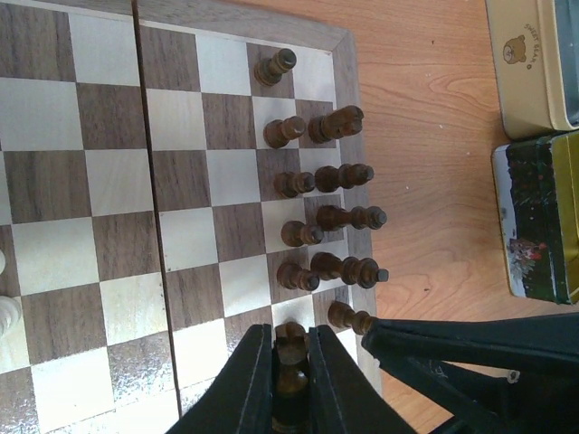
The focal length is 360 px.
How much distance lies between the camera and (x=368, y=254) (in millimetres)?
250

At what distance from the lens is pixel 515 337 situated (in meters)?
0.103

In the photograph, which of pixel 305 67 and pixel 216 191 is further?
pixel 305 67

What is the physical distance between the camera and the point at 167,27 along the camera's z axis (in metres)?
0.179

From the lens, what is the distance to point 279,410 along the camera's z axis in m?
0.082

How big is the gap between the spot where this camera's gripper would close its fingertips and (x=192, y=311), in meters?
0.104

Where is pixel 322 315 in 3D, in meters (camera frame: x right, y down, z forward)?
(0.023, 0.063, 0.229)

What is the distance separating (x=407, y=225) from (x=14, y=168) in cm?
27.2

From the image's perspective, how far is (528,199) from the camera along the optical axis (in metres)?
0.352

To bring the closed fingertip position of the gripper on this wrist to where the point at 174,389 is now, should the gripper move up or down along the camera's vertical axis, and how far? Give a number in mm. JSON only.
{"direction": "down", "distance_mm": 53}

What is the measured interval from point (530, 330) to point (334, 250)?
0.137 meters

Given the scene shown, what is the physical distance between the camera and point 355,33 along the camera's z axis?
10.89 inches

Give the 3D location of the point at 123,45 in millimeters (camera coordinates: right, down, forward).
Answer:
(-78, -83, 168)

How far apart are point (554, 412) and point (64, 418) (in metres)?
0.194

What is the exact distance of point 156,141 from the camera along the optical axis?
0.176 meters

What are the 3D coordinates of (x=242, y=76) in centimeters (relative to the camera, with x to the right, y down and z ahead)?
(-2.5, -8.0, 20.0)

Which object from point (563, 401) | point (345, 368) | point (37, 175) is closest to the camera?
point (345, 368)

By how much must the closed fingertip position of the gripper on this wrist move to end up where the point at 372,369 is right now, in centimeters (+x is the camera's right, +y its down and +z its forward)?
(6.0, 7.4, 15.8)

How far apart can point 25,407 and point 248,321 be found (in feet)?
0.347

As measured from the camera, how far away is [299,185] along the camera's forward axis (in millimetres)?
193

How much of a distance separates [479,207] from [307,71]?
24.7 centimetres

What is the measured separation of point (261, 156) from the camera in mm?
206

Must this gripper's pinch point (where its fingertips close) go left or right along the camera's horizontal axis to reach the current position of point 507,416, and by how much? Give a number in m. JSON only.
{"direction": "right", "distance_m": 0.079}

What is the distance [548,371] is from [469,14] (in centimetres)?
37.1

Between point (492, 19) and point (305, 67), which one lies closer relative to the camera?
point (305, 67)

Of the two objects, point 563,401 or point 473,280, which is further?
point 473,280

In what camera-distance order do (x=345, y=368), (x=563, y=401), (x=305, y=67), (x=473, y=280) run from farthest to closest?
(x=473, y=280)
(x=305, y=67)
(x=563, y=401)
(x=345, y=368)
